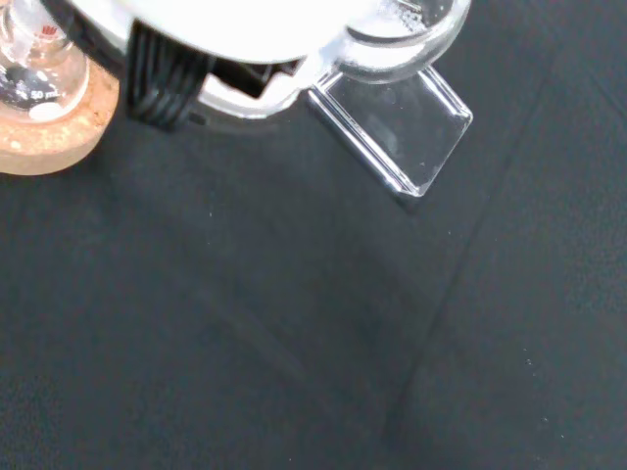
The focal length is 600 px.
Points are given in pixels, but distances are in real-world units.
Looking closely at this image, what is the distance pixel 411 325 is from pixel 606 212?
245 mm

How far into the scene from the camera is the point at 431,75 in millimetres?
439

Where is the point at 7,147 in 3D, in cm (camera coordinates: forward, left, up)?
(25.4, 13.0, 3.7)

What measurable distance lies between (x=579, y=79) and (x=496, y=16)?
4.15 inches

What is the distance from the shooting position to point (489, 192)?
44.4cm

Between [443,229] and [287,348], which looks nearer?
[287,348]

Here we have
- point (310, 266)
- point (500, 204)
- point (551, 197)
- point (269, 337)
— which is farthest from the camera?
point (551, 197)

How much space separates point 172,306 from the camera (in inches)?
11.82

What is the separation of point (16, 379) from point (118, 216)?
87 millimetres

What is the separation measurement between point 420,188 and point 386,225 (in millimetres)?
43

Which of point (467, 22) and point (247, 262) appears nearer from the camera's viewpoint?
point (247, 262)

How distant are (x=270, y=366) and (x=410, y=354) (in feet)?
0.317

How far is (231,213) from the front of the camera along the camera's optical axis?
1.083 feet

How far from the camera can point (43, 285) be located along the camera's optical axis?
0.272 m

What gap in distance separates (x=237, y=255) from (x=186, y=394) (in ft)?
0.253

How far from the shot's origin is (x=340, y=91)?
391 millimetres

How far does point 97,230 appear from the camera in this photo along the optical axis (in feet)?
0.954

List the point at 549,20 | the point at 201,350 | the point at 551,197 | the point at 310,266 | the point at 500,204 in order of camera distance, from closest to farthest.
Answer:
1. the point at 201,350
2. the point at 310,266
3. the point at 500,204
4. the point at 551,197
5. the point at 549,20

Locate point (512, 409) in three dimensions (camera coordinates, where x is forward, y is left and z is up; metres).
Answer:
(0.402, -0.131, -0.116)

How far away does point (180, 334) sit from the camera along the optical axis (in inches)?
11.76

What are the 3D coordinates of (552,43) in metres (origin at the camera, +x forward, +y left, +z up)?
(0.536, -0.209, 0.171)

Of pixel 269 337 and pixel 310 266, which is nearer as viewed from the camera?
pixel 269 337

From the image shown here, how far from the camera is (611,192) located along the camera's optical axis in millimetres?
526
